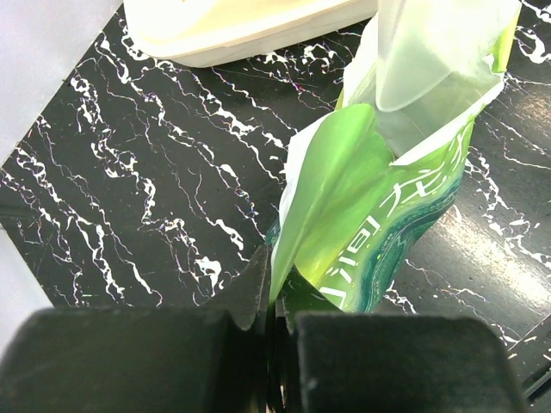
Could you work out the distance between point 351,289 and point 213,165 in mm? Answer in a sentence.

Point 213,165 lies at a distance from point 351,289 of about 301 mm.

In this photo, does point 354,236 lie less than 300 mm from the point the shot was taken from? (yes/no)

Yes

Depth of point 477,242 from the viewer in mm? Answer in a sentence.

Point 477,242 has a depth from the camera of 348 mm.

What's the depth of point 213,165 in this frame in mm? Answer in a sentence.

The distance from the camera to point 213,165 comes out to 452 mm.

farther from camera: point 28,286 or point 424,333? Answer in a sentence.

Ranking point 28,286 and point 424,333 by depth, the farther comes out as point 28,286.

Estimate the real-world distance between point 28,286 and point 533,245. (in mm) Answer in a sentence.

The real-world distance between point 28,286 and point 533,245 is approximately 692 mm.

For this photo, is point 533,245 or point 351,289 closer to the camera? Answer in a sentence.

Looking at point 533,245 and point 351,289, what sits nearer the lens is point 351,289.

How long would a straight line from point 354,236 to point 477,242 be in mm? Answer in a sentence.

Measured in 3D, the distance from point 354,236 to point 477,242 is 238 mm.

